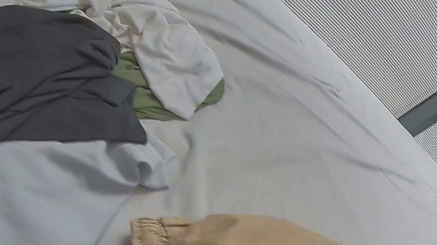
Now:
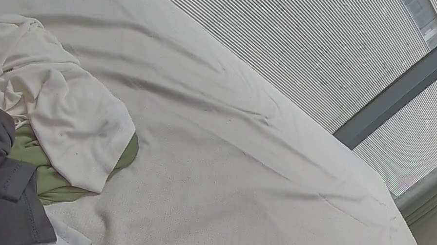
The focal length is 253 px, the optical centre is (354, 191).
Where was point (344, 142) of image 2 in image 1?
[407, 128]
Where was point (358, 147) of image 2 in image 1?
[419, 135]
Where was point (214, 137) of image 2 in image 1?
[290, 96]
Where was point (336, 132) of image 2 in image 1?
[400, 118]
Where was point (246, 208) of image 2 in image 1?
[311, 161]
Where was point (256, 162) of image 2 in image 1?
[324, 125]
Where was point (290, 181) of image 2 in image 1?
[353, 149]
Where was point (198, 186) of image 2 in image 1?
[272, 133]
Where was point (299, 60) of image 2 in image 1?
[372, 42]
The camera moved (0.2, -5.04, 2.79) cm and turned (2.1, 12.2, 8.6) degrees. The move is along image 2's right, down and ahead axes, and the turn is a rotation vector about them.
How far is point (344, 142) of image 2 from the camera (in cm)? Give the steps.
Same point in image 1: (407, 128)
Lens distortion: small
Without the rotation = (407, 128) rotated by (-2.1, -12.2, -8.6) degrees = (343, 136)
Disparity in y = 136 - 142 = -6 px, too small to triangulate
Depth by eye ~ 152.1 cm
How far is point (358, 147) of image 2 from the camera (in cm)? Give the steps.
Same point in image 1: (419, 135)
Lens distortion: small
Without the rotation = (419, 135) rotated by (-2.1, -12.2, -8.6) degrees = (356, 141)
Disparity in y = 141 - 147 = -6 px, too small to triangulate
Depth by eye ~ 158.1 cm
